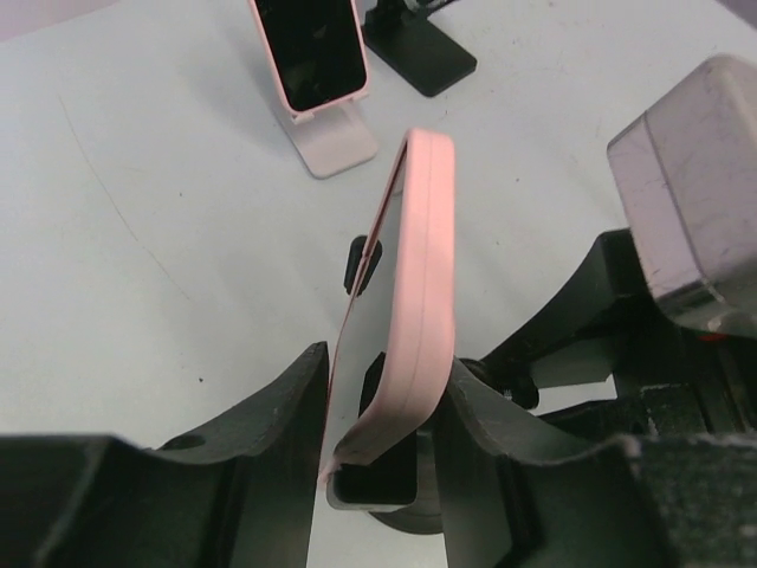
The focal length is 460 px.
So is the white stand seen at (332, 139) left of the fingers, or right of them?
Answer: Left.
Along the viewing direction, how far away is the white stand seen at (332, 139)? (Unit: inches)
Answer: 16.4 inches.
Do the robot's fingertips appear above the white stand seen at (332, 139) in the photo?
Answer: No.
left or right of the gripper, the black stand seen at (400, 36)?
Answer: Right.
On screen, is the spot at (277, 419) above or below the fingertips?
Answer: Below.
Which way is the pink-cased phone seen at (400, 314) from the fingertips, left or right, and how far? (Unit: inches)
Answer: 0.2 inches right.
